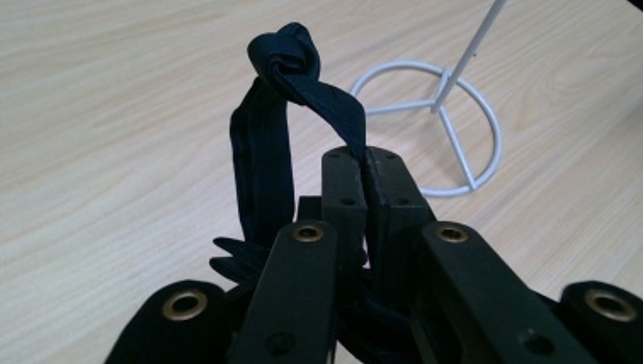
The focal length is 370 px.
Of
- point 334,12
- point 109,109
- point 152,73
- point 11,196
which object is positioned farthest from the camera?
point 334,12

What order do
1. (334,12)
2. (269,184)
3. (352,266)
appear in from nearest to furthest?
(352,266)
(269,184)
(334,12)

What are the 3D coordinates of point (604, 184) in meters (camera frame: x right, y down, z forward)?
(0.249, 0.002, 0.315)

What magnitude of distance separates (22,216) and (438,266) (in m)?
0.267

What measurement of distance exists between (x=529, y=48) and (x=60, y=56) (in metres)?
0.442

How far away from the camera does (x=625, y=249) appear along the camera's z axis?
0.944ft

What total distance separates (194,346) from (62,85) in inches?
11.99

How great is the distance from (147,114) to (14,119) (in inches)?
3.43

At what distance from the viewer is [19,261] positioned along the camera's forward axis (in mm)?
223

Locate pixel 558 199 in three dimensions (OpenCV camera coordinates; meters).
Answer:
(0.198, 0.015, 0.300)

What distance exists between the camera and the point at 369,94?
32.2 cm

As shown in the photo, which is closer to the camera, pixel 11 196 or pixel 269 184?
pixel 269 184

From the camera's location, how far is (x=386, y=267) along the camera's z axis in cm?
8.6

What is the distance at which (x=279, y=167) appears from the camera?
0.453 ft

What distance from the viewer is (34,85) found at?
0.913 feet

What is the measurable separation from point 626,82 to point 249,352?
494mm

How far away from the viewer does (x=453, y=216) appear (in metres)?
0.278

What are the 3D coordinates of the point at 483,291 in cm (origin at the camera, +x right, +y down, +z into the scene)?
(2.7, 1.8, 6.0)

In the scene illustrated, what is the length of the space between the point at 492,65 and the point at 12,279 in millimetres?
418

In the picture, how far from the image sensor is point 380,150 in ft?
0.397

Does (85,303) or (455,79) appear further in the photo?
(455,79)

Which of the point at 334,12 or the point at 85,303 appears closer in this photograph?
the point at 85,303

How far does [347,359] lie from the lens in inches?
8.81
